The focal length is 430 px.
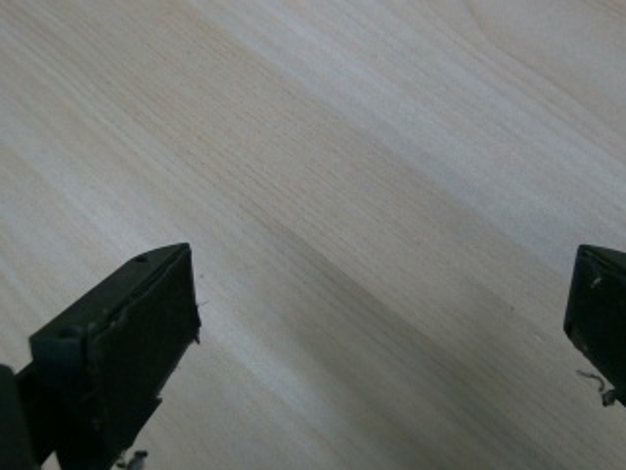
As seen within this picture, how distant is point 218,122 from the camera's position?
14.9 cm

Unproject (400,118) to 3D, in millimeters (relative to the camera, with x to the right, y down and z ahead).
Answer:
(29, -38, 137)

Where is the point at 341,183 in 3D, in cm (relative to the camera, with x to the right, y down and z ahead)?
(0.9, -1.7, 13.7)

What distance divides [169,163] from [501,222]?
11.1 centimetres

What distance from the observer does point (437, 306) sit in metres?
0.125

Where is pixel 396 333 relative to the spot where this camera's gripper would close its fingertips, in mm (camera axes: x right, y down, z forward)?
(8, 23, 14)

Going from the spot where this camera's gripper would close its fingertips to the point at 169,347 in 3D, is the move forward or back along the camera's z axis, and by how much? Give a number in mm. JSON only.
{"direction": "back", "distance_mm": 28}

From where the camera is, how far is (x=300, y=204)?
13.8 cm

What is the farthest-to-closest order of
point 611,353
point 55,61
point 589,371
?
point 55,61, point 589,371, point 611,353

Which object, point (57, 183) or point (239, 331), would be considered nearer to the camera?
point (239, 331)

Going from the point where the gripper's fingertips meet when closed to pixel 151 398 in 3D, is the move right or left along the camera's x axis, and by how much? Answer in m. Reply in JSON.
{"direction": "left", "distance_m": 0.046}

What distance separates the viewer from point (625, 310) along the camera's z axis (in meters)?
0.070

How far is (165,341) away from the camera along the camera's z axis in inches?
3.21

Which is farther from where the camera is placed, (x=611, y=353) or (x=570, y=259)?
(x=570, y=259)

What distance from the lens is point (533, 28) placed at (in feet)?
0.440

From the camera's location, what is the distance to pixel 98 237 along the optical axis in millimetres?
150

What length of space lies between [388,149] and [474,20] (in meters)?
0.053

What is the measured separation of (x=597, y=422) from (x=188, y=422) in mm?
119

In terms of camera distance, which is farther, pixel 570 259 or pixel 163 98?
pixel 163 98

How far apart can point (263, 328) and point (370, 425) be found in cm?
4.3

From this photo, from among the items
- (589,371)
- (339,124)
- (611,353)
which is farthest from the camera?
(339,124)

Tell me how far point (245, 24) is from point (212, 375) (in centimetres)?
12.0

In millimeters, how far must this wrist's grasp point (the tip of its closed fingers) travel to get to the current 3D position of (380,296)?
22

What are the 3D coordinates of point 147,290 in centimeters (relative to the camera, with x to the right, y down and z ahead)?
(-2.8, 1.0, 7.6)

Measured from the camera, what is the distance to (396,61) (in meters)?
0.141

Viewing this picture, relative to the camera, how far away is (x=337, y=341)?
0.423 feet

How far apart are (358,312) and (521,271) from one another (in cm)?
5.0
